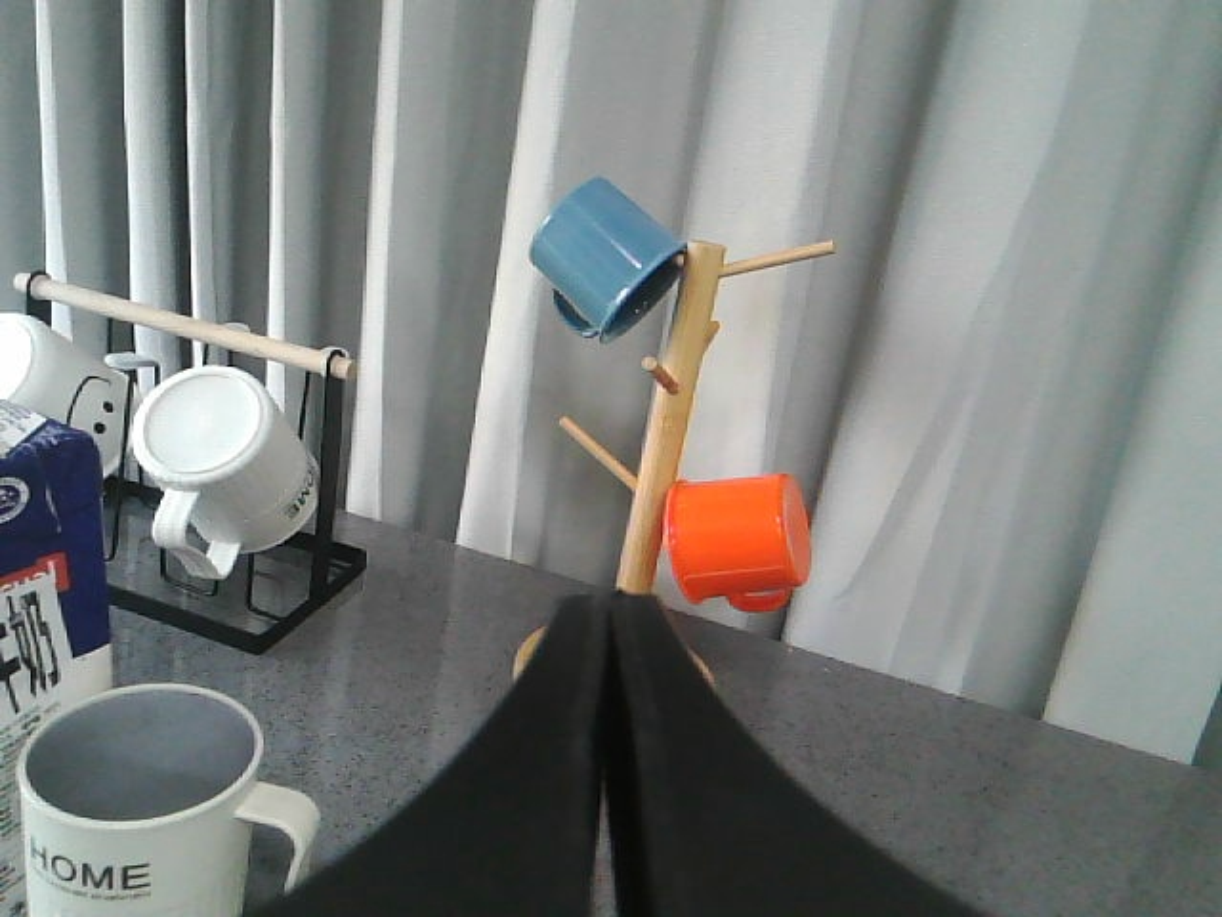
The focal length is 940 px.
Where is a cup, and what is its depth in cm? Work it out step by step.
Location: (235, 476)
Endpoints: (157, 389), (267, 547)
Size in pixels = sqrt((267 - 157)^2 + (547 - 389)^2) = 193 px
True size ≈ 11.5 cm
Depth = focal length * true size / size in pixels = 940 * 11.5 / 193 = 56.0 cm
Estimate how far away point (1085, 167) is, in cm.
56.1
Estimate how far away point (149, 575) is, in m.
0.632
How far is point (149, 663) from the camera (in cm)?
55.4
